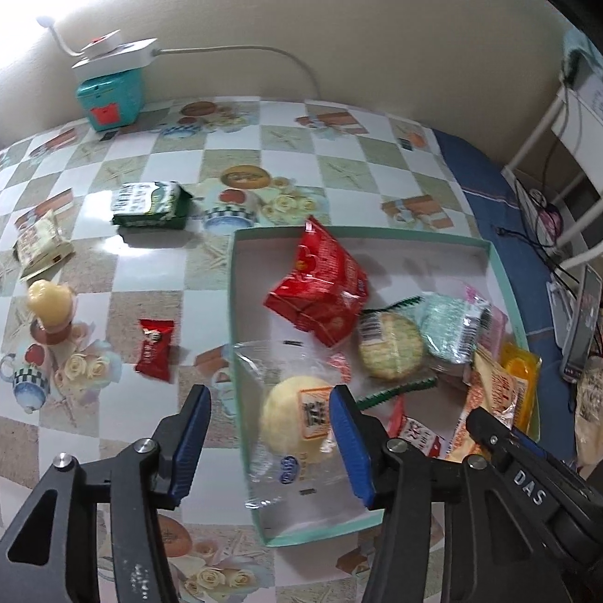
How wide does the hand have to open to take the bright red pack near x=321, y=296 (mm)? Answer in JSON.
Answer: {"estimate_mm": 60}
